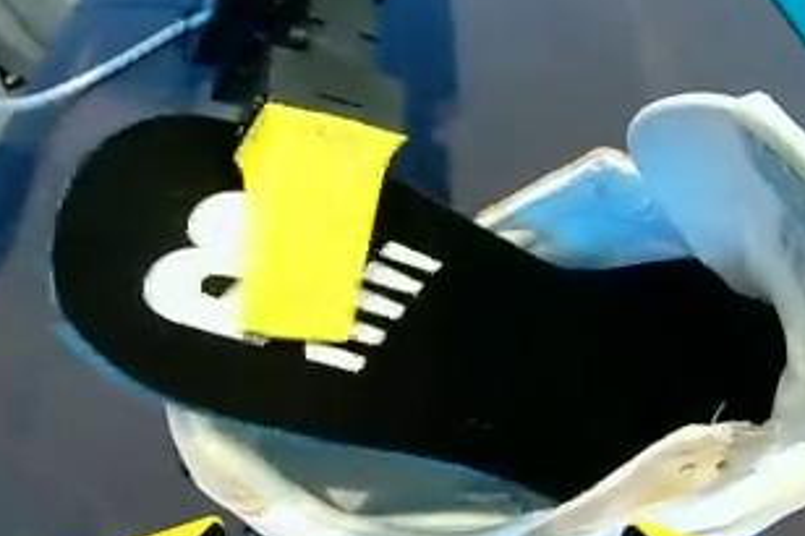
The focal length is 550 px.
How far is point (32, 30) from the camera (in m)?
0.762
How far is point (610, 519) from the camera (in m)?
0.116
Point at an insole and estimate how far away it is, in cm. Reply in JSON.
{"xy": [142, 254], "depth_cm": 8.5}
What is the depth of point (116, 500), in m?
0.209
